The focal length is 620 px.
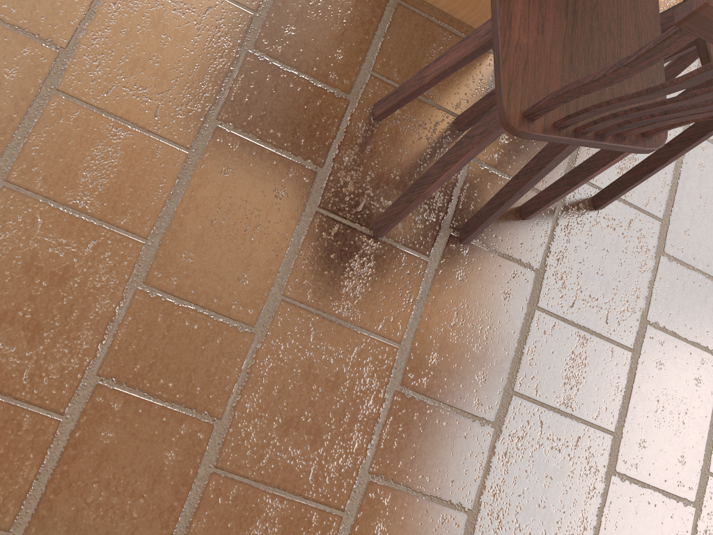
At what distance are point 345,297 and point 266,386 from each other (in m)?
0.36

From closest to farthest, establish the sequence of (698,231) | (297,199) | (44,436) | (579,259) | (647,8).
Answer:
(647,8) < (44,436) < (297,199) < (579,259) < (698,231)

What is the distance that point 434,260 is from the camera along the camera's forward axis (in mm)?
2013

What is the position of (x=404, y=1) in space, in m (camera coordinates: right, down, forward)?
(0.17, -0.93, 2.15)

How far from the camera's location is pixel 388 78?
2080mm

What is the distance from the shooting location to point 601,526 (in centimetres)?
202

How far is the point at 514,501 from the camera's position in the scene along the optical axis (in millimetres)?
1951

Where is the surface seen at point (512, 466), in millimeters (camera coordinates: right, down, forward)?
(496, 633, 1967)

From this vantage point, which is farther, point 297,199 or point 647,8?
point 297,199

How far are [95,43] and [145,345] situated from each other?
898 mm

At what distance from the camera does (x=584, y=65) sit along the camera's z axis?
1237 millimetres

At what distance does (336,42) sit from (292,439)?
1.27 meters

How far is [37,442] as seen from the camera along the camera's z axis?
5.23 feet

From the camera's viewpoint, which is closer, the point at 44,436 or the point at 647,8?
the point at 647,8

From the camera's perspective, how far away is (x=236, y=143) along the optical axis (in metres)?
1.89

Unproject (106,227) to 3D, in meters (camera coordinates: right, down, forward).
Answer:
(-0.70, -0.11, 1.73)

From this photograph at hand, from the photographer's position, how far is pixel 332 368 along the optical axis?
185 cm

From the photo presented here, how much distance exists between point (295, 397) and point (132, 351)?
47 centimetres

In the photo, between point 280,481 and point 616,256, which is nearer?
point 280,481

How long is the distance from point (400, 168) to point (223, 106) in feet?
1.96

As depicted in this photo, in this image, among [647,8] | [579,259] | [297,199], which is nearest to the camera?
[647,8]

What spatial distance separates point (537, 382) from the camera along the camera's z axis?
2045 millimetres

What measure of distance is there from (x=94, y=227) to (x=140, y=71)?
0.49m
